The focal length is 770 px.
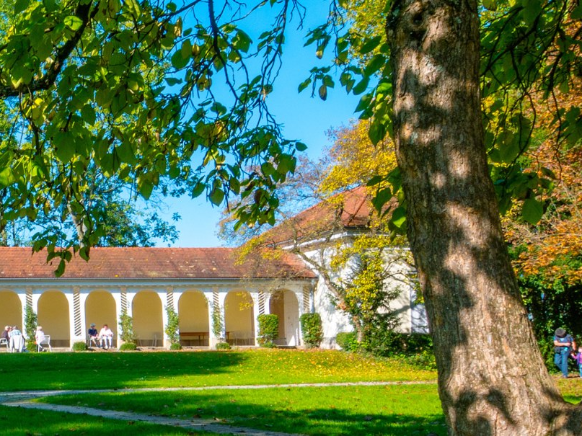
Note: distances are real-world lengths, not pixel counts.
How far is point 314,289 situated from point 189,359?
10.9 m

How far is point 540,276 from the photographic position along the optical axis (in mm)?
23010

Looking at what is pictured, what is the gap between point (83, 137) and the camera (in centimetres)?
397

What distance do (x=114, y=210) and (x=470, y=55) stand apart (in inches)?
1418

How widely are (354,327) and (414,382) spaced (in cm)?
904

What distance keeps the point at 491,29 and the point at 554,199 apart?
47.9 feet

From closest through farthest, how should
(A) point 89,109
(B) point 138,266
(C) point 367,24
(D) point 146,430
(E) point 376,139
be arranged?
1. (A) point 89,109
2. (E) point 376,139
3. (D) point 146,430
4. (C) point 367,24
5. (B) point 138,266

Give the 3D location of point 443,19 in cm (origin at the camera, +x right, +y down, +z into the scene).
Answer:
(63, -83, 332)

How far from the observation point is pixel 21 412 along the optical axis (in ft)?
36.3

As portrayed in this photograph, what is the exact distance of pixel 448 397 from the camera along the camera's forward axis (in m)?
3.18

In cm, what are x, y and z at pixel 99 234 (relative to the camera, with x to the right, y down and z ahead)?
(-150, 13, 596)

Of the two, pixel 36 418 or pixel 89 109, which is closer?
pixel 89 109

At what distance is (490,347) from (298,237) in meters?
25.0

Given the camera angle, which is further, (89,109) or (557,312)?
(557,312)

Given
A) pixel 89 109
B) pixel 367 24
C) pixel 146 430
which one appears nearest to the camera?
pixel 89 109

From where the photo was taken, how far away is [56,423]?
9723 mm

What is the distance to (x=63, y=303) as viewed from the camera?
35.0 meters

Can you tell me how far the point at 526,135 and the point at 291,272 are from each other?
92.9ft

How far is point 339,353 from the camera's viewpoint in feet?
91.3

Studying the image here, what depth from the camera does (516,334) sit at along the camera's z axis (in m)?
3.14

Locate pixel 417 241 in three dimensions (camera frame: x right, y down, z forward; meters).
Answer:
(0.52, 0.10, 3.30)

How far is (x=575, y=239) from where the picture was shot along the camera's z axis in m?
17.8

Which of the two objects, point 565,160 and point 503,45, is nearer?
point 503,45
